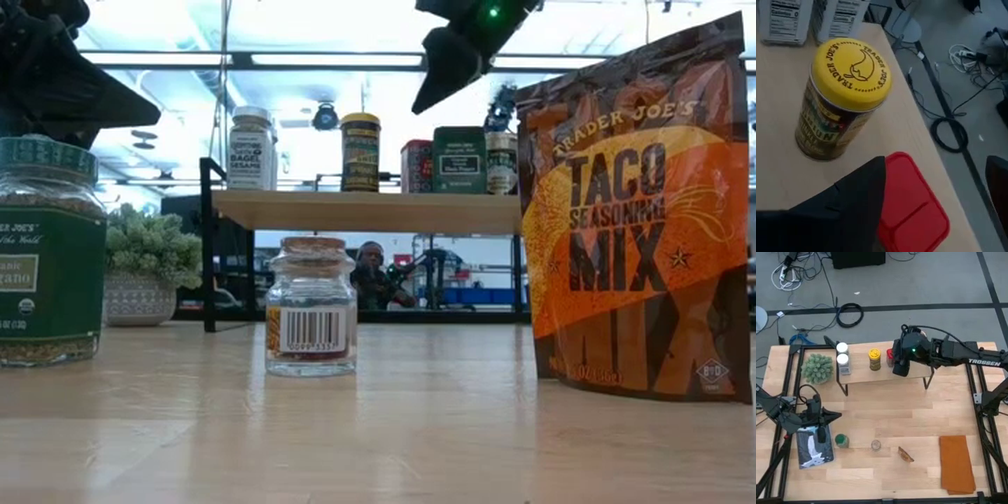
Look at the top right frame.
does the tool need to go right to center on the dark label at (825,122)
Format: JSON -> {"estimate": false}
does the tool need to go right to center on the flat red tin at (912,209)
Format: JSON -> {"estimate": false}
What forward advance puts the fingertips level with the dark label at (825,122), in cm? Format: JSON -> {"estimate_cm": 4.5}
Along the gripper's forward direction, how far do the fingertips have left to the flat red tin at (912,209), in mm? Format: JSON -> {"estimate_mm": 22}
